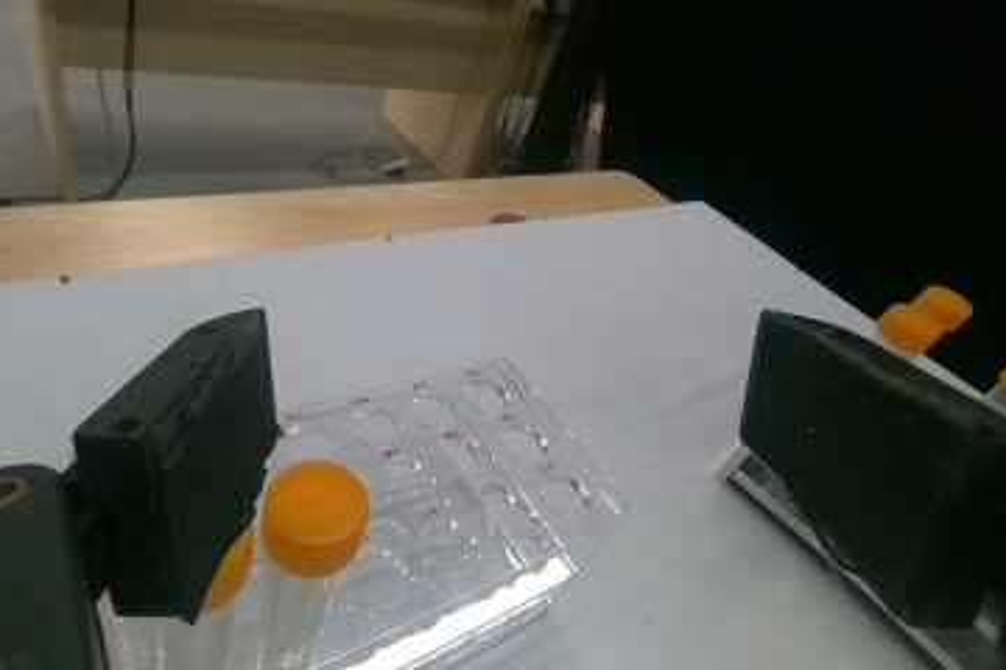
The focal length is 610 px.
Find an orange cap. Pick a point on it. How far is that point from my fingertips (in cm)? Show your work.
Where the fingertips would meet: at (500, 345), depth ≈ 11.2 cm
Orange cap: at (317, 498), depth ≈ 12.1 cm
Forward = object depth − fingertip depth = 12.1 − 11.2 = 0.9 cm
Right of the fingertips ≈ -3.6 cm
Down from the fingertips ≈ 3.1 cm
Total distance = √(forward² + right² + down²) = √(0.9² + (-3.6)² + 3.1²) = 4.8 cm
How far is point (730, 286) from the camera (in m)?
0.52
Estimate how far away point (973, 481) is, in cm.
6.7
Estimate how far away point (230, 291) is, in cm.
34.4
